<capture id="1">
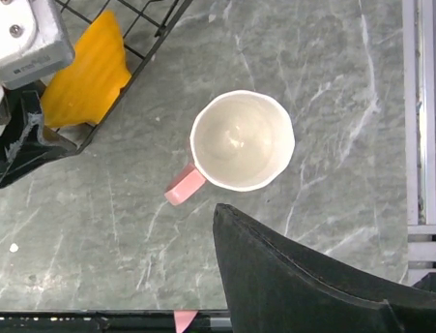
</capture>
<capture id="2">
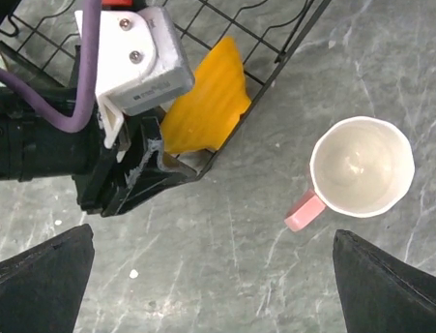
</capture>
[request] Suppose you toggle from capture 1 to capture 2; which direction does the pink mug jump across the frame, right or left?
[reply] Right
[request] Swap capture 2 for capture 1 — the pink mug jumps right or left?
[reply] Left
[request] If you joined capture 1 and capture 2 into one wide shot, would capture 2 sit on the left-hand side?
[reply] Yes
